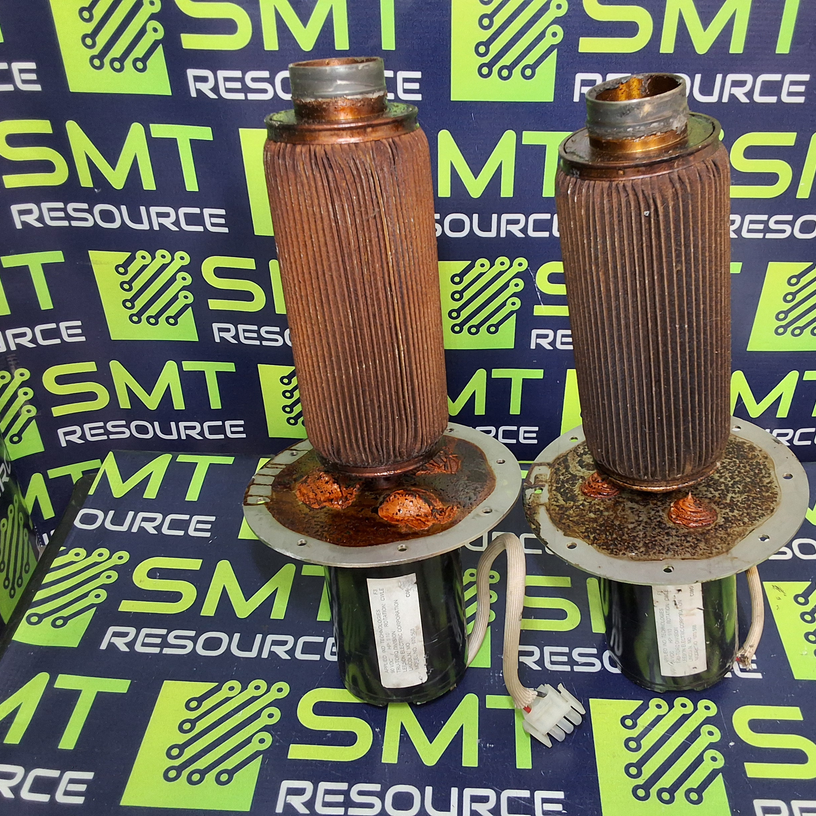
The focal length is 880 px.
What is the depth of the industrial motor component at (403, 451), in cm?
40.9
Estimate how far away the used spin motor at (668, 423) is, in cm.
40.4
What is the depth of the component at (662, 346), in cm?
40.4
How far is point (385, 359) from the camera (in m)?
0.342
